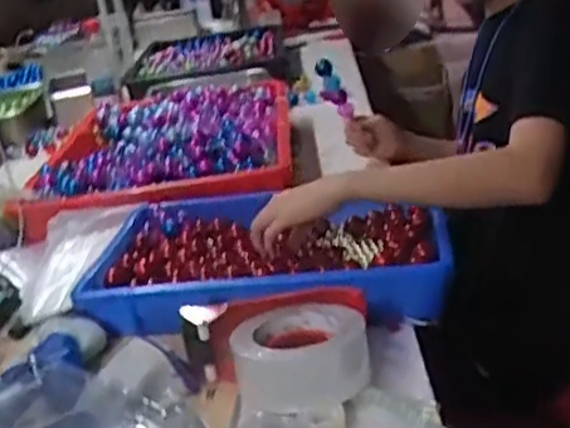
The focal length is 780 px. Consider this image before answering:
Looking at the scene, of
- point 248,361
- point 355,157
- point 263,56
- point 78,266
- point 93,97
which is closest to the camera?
point 248,361

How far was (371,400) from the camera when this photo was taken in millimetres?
612

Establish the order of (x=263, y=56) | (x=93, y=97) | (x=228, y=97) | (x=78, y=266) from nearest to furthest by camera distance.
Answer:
(x=78, y=266) → (x=228, y=97) → (x=93, y=97) → (x=263, y=56)

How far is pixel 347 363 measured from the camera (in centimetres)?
61.7

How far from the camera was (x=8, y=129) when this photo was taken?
147.8 centimetres

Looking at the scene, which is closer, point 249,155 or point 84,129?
point 249,155

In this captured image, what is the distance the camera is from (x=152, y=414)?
572 mm

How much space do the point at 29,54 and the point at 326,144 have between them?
126.0cm

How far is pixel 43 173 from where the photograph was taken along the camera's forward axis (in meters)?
1.048

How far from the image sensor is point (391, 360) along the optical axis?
66.4 centimetres

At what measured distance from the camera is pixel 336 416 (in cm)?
59.5

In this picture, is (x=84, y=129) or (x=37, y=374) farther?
(x=84, y=129)

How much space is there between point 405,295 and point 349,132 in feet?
1.498

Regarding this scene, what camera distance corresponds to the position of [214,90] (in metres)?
1.351

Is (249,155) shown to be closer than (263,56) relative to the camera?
Yes

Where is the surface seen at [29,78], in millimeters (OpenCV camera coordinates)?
(-567, -301, 1747)

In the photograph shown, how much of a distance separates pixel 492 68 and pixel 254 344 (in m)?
0.344

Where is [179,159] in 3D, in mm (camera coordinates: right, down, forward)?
(-138, -71, 1019)

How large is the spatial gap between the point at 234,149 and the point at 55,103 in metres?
0.645

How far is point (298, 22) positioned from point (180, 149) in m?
1.096

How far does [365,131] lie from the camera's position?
3.694 feet

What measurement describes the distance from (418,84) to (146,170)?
1598 millimetres

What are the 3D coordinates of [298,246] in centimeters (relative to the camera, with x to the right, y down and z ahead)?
(1.5, 3.5, 84.2)
